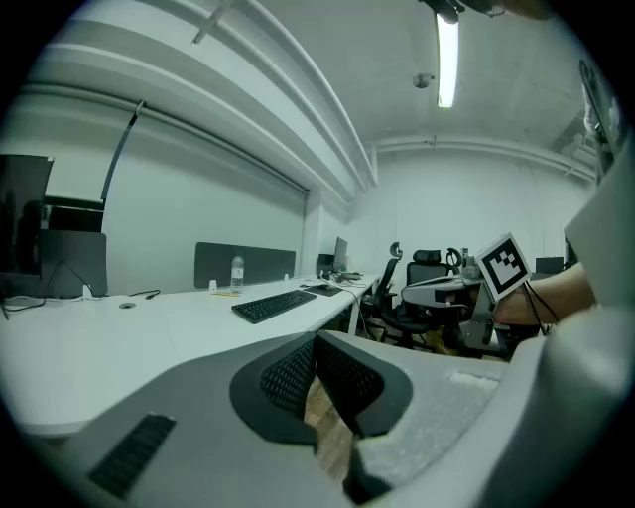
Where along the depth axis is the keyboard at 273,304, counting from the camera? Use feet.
Roughly 2.0 ft.
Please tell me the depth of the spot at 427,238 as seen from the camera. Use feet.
Roughly 6.5 ft.
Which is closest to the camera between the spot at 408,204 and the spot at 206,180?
The spot at 206,180.
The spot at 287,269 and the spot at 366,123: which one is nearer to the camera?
The spot at 287,269.
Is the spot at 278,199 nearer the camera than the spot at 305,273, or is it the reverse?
The spot at 278,199.
